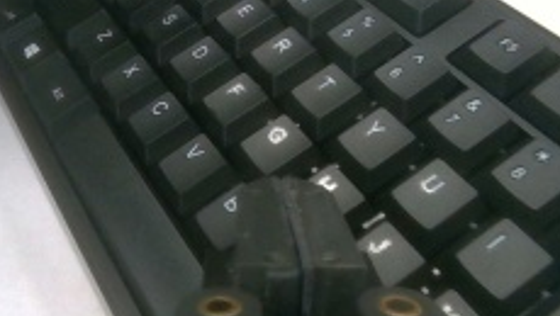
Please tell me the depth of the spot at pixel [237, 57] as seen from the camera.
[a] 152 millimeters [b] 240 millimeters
a

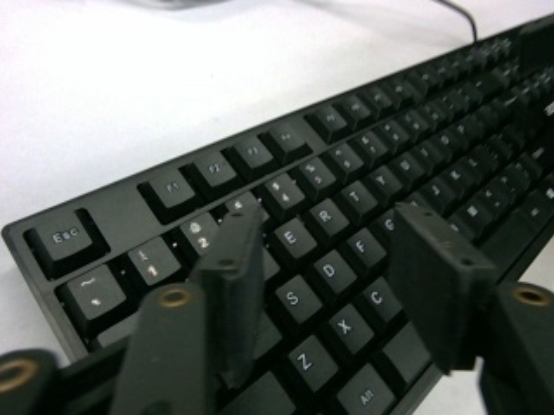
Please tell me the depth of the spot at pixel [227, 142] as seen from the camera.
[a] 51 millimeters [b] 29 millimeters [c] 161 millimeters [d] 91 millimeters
c

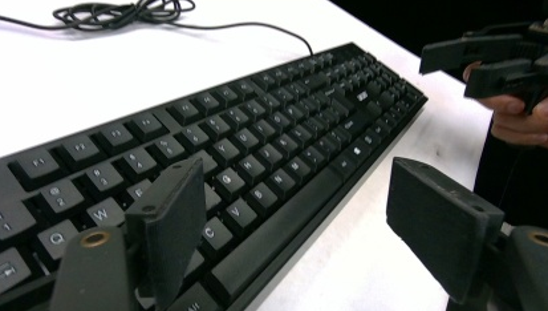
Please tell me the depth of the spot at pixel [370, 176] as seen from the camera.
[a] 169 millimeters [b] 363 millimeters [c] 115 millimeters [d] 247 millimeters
d

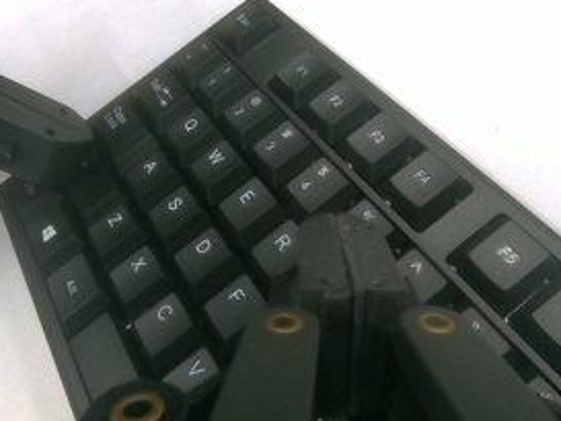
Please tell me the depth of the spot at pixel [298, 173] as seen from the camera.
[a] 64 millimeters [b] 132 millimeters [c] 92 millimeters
b

